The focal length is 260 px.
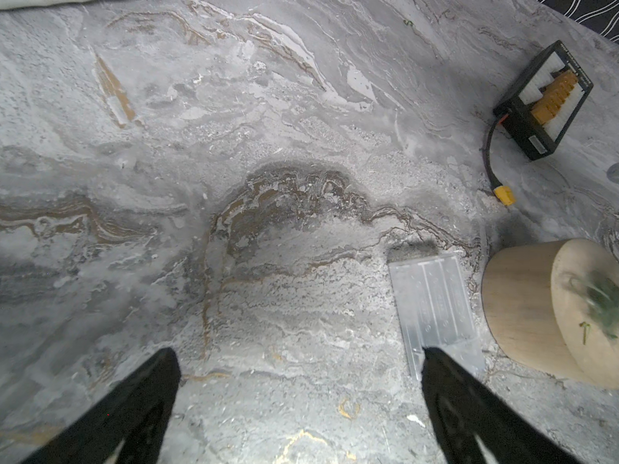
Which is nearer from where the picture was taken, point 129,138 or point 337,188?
point 129,138

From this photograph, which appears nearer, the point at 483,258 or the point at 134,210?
the point at 134,210

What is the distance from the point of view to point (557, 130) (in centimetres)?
27.4

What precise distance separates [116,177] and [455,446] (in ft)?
0.649

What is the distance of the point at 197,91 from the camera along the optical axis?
17.7 cm

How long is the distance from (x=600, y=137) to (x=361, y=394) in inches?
16.70

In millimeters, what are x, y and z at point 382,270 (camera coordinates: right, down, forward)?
(54, 26, 199)

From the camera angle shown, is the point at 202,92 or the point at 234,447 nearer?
the point at 234,447

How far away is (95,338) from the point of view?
137 mm

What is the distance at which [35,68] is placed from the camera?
0.485 feet

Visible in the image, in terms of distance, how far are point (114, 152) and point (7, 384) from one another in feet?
0.397

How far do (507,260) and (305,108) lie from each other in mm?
200

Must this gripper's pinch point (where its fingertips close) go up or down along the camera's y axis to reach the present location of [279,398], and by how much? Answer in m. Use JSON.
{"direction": "down", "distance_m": 0.048}

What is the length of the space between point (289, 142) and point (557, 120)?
0.962ft

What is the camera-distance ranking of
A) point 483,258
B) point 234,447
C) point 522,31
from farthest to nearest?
point 522,31, point 483,258, point 234,447

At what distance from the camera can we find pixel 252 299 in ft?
0.543

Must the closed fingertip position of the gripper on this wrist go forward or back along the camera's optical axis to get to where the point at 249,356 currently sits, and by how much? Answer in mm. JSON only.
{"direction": "forward", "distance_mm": 62}

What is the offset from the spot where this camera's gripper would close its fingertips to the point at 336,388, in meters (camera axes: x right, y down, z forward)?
(0.020, 0.048, 0.075)

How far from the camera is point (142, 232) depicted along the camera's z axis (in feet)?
0.499

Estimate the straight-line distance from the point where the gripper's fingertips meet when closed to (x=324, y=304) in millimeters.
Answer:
83

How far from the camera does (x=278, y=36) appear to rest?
0.681 feet

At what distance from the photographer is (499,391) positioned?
213mm

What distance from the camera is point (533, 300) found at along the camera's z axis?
0.624 ft

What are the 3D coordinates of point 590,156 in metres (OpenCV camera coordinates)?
(0.337, -0.085, 0.318)

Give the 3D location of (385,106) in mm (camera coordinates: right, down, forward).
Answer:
(67, -105, 230)

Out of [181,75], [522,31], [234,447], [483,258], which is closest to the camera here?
[234,447]

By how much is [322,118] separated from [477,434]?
19.5cm
